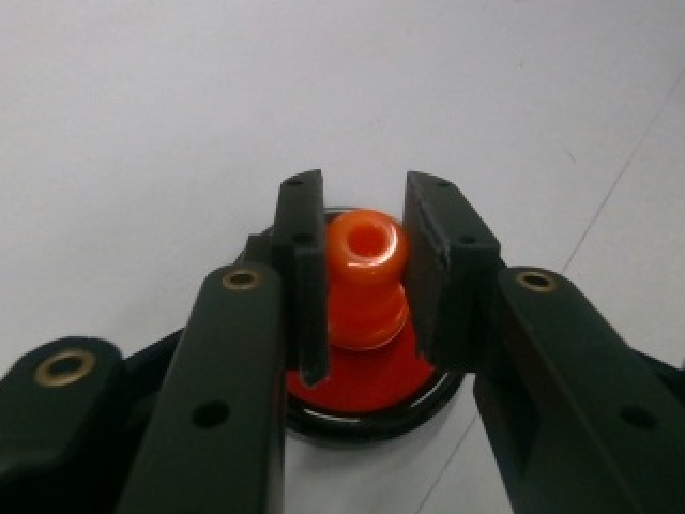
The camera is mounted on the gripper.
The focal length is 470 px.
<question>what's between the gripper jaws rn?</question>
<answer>A shiny orange knob-like piece</answer>
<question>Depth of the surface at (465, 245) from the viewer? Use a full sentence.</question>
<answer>Measured from the camera, the surface at (465, 245) is 8 cm away.</answer>
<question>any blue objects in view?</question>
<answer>No, nothing blue.</answer>
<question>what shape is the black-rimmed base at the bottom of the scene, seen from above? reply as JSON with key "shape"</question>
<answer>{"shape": "round"}</answer>
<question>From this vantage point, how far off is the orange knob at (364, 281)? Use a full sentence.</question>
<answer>The orange knob at (364, 281) appears at a camera distance of 10 cm.</answer>
